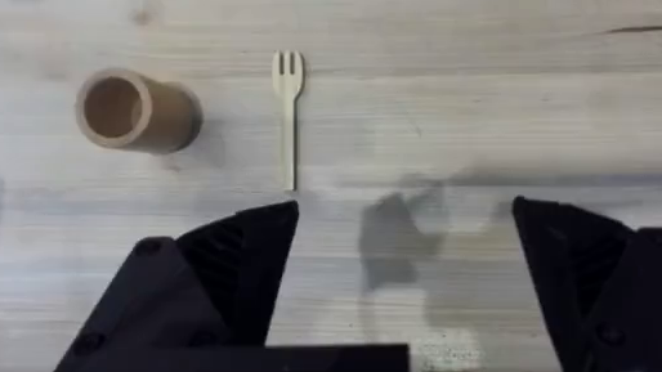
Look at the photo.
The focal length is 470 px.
[request] What's the minimum gripper opening that fits around the brown cylindrical container @ column 142, row 128? Report lengths in cm. Answer in a sentence.
[reply] To fit around the brown cylindrical container @ column 142, row 128, the fingers should spread 5.2 cm.
[request] Let me know the depth of the brown cylindrical container @ column 142, row 128. Report lengths in cm. Answer in a sentence.
[reply] In camera coordinates, the brown cylindrical container @ column 142, row 128 has a depth of 33.3 cm.
[request] how far apart the brown cylindrical container @ column 142, row 128 and the pale wooden fork @ column 287, row 62
Report lengths in cm. Answer in a sentence.
[reply] The straight-line distance between the brown cylindrical container @ column 142, row 128 and the pale wooden fork @ column 287, row 62 is 11.9 cm.
